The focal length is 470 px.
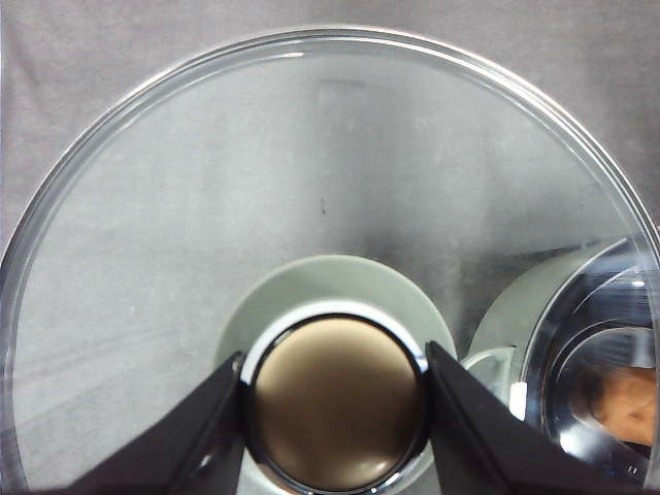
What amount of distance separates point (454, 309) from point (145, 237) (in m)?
0.290

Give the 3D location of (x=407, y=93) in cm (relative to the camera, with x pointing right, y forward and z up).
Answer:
(6.3, 45.8, 15.0)

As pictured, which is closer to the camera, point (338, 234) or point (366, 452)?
point (366, 452)

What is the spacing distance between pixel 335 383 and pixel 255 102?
1.333 feet

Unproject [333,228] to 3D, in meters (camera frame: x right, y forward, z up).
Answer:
(-0.009, 0.435, 0.017)

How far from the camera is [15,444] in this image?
16.4cm

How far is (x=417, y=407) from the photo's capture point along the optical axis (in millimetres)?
103

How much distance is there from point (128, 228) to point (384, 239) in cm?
23.9

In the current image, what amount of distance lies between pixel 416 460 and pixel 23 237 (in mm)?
148

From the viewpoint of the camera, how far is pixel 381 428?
0.105 m

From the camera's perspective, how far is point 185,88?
0.544ft

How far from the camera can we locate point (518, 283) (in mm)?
404

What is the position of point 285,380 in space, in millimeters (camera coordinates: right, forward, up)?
(-13, 108, -31)

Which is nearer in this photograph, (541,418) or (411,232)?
(541,418)

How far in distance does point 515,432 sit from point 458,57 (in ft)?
0.457

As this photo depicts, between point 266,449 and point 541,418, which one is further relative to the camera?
point 541,418

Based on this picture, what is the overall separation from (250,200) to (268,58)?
280 mm

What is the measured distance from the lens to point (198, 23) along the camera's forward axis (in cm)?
48.9

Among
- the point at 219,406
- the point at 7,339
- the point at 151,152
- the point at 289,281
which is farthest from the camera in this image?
the point at 151,152

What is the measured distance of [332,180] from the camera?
1.462ft

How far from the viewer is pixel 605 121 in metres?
0.447

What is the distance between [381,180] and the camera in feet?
1.457

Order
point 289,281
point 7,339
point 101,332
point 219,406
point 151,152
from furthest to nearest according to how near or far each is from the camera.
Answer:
point 151,152
point 101,332
point 7,339
point 289,281
point 219,406
